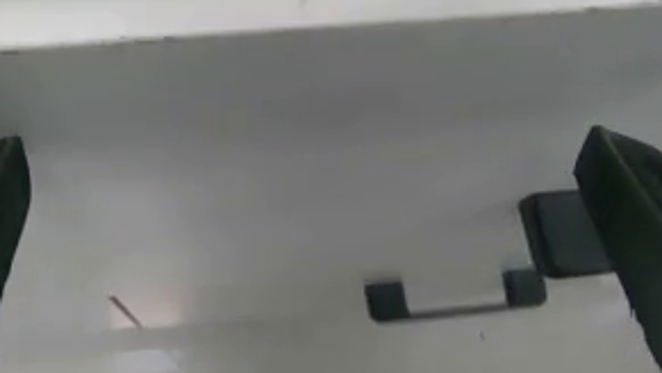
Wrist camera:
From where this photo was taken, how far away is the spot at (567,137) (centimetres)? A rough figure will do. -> 16 cm
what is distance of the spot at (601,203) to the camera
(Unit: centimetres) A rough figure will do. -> 12 cm
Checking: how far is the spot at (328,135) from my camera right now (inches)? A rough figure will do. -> 6 in
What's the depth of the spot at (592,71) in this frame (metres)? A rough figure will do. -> 0.13 m
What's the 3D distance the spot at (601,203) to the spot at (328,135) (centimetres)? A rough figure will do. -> 5 cm
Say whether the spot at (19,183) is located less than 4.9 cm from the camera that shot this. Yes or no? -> no
